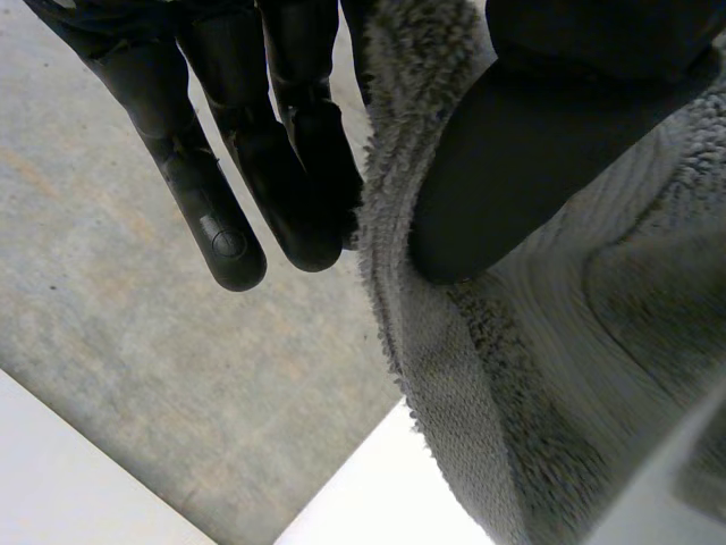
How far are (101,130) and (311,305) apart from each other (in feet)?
1.230

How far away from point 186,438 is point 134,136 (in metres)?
0.429

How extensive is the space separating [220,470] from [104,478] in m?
0.146

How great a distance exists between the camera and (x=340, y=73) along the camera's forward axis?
2.073ft

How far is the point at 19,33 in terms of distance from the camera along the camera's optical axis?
589mm

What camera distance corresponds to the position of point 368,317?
651mm

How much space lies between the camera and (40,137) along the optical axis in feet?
1.957

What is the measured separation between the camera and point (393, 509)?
43.4 centimetres

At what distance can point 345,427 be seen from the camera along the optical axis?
2.133 feet

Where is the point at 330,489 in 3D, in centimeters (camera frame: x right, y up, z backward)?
(-4.6, -29.6, -61.3)

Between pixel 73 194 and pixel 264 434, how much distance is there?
42.6cm

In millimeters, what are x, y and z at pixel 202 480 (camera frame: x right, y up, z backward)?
(-232, -294, -636)

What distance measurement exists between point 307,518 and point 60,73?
69.2cm

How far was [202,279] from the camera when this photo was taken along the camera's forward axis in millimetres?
625

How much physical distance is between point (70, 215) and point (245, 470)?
433 mm

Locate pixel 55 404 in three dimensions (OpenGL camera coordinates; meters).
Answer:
(-0.428, -0.178, -0.611)

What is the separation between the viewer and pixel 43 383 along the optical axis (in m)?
0.610

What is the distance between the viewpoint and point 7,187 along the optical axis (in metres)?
0.595
